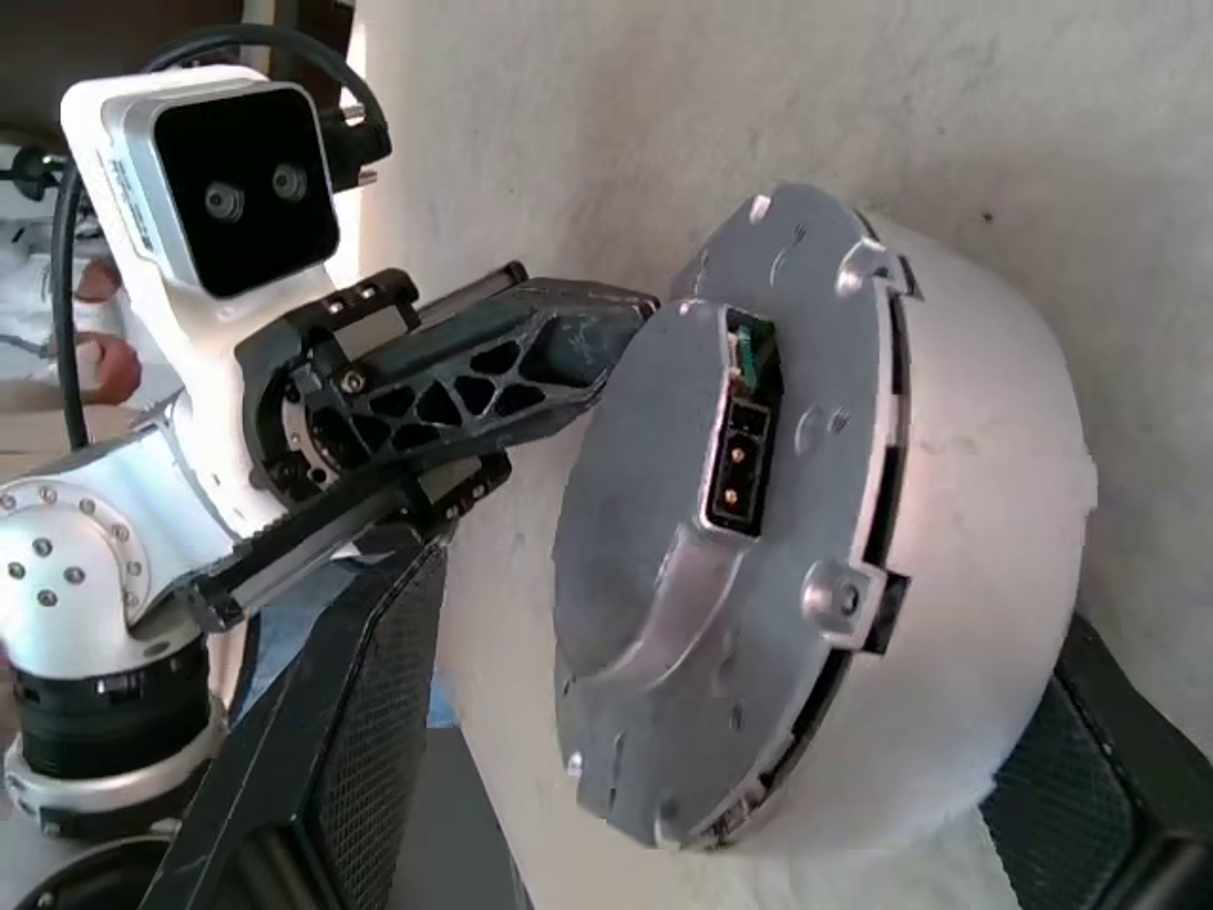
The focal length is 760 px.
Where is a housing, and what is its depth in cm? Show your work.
Pixel: (759, 571)
Edges: (691, 847), (946, 253)
Size in pixels = √((946 − 691)² + (847 − 253)²) = 646 px
True size ≈ 6.7 cm
Distance from the camera = focal length × true size ÷ size in pixels = 760 × 6.7 ÷ 646 = 7.9 cm
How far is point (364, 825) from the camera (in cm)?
6.8
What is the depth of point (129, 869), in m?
0.226
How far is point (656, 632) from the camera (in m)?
0.085
